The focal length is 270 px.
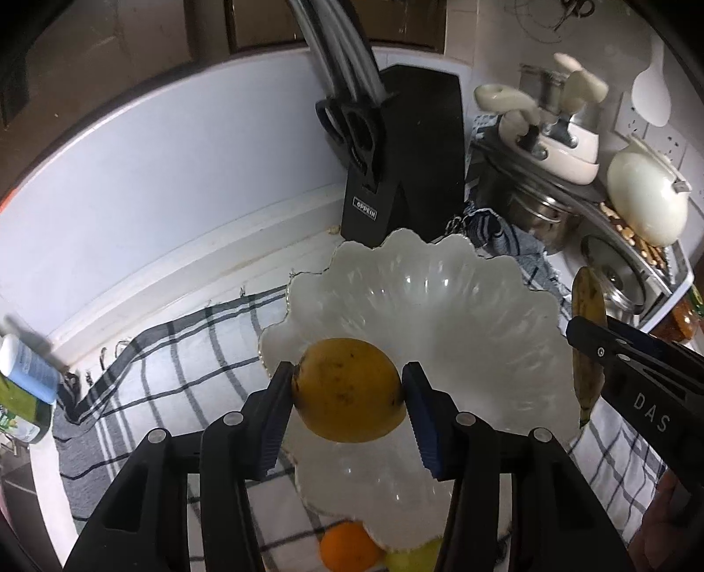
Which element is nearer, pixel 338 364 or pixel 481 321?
pixel 338 364

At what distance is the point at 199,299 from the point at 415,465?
0.307 m

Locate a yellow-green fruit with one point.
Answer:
(414, 557)

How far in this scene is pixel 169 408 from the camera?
0.226 meters

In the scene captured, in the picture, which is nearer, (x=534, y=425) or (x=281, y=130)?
(x=534, y=425)

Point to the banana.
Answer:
[588,308]

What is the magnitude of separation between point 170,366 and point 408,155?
13.12 inches

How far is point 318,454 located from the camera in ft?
0.577

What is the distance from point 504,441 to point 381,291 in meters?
0.216

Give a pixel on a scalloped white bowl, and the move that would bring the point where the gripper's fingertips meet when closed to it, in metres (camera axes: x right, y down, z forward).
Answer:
(440, 273), offset (0.097, -0.062, 0.144)

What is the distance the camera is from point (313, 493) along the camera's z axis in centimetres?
13.8

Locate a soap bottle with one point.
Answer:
[27, 370]

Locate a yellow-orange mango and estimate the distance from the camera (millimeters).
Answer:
(352, 409), 91 millimeters

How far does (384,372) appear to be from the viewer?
0.325 feet

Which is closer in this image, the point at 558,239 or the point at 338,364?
the point at 338,364

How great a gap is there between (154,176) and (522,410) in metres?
0.441

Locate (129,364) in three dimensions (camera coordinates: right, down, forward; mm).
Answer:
(-272, 81, 247)

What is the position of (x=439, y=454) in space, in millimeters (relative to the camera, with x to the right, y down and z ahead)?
(25, 43, 63)

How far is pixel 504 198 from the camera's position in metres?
0.331

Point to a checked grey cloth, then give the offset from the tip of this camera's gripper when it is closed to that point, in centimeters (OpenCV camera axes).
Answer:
(176, 352), offset (-19.8, 2.7, 13.1)

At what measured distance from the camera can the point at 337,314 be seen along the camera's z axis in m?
0.258

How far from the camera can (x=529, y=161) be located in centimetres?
27.8

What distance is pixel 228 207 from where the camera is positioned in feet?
0.961
